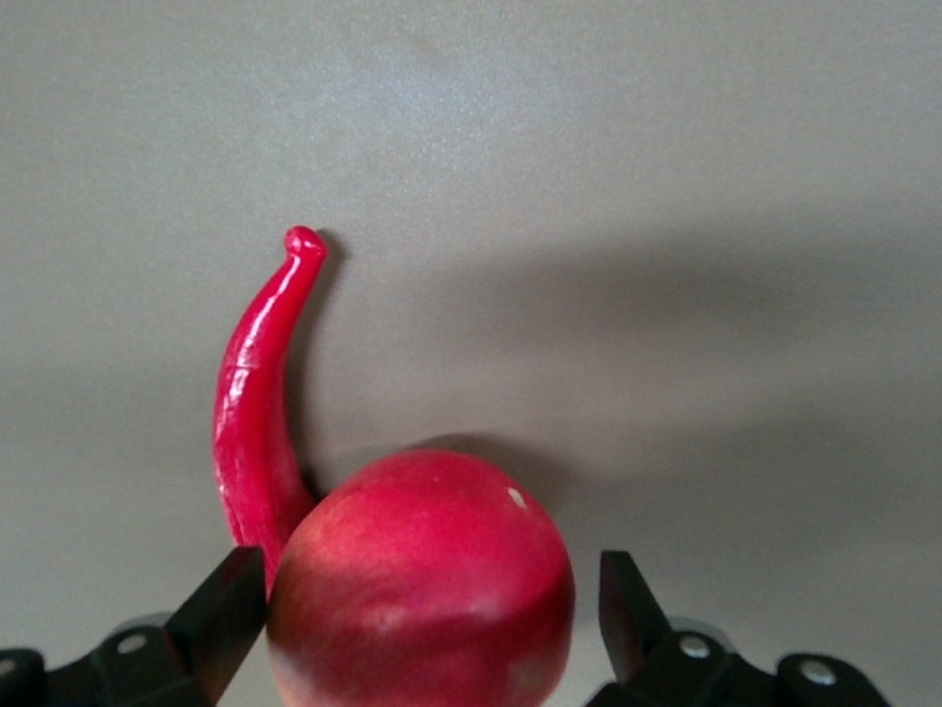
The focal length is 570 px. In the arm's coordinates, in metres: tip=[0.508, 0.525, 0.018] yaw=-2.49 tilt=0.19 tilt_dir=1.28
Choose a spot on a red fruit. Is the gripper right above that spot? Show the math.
Red fruit: pixel (423, 592)
Where the gripper would land: (437, 563)
Offset right in the image ≈ 0.006 m, after correcting for the viewing angle (in raw pixels, the point is left of the landing spot)
Offset up in the image ≈ 0.021 m, after correcting for the viewing angle (in raw pixels, the point is below the landing spot)
Image right, in the arm's axes = (cos(yaw), sin(yaw)) = (cos(-2.49), sin(-2.49)) = (-0.795, -0.606)
Image up, in the arm's axes = (-sin(yaw), cos(yaw)) = (0.606, -0.795)
Move = offset right * image right + offset up * image up = 0.006 * (-0.795, -0.606) + 0.021 * (0.606, -0.795) = (0.008, -0.020) m
Target = tip + move = (0.508, 0.525) + (0.008, -0.020) = (0.516, 0.505) m
Distance to move = sqrt(0.008^2 + (-0.020)^2) = 0.022 m
Lined up (within 0.02 m)? 0.022 >= 0.02, so no
